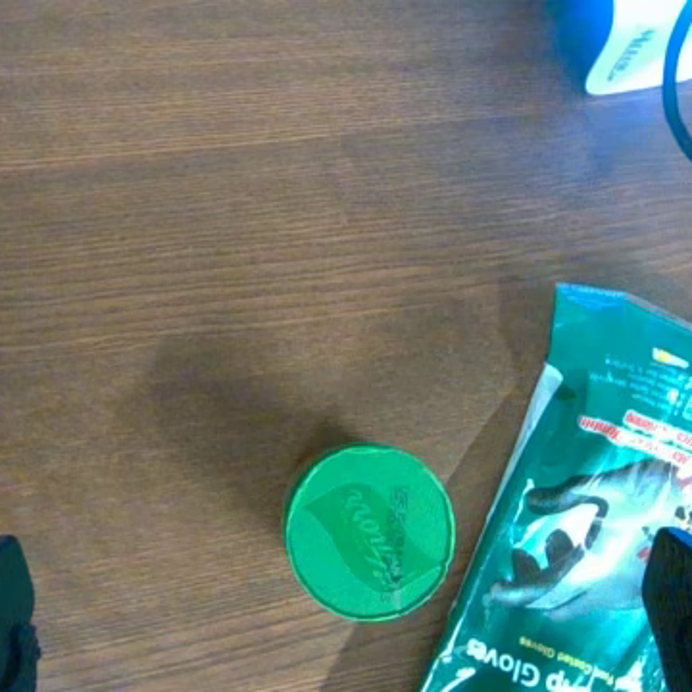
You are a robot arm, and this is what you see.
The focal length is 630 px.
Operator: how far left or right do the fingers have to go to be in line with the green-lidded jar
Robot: Just about 11 millimetres to the right.
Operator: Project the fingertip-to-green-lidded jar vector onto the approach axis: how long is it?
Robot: About 121 millimetres, forward only.
